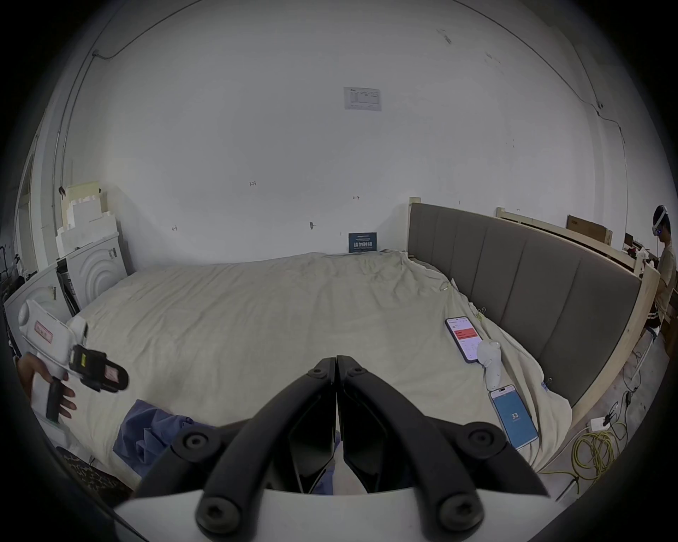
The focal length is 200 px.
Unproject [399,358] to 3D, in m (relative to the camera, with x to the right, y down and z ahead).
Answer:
(0.142, 0.203, 0.429)

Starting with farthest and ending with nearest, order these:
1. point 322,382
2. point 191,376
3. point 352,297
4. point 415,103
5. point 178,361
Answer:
point 415,103
point 352,297
point 178,361
point 191,376
point 322,382

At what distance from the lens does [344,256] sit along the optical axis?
1143 millimetres

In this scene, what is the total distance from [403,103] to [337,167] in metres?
0.62

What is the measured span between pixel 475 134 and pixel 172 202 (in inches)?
85.66

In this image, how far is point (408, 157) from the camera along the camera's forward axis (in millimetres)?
1060

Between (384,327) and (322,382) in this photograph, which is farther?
(384,327)

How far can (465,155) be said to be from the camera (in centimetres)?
106.0

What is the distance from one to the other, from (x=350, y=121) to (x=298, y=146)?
33.8 centimetres

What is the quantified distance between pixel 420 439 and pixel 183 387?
0.52 meters

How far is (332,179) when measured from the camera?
1.08 meters

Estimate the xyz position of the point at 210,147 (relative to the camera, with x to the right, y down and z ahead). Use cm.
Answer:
(-79.7, -77.0, 91.7)

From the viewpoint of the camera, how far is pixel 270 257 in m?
1.22

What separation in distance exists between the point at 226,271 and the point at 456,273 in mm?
1097

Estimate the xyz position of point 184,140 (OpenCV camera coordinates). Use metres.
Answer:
(-1.013, -0.856, 0.862)

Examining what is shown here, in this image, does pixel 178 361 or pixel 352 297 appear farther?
pixel 352 297

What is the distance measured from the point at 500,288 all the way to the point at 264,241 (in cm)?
119.4

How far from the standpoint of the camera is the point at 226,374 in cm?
37.8

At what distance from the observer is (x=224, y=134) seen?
89.9cm

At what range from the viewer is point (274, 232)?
116.3 centimetres

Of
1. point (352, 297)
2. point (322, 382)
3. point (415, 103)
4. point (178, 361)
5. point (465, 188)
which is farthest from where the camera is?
point (465, 188)

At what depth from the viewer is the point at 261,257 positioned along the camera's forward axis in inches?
47.61

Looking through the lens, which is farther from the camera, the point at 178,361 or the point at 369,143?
the point at 369,143
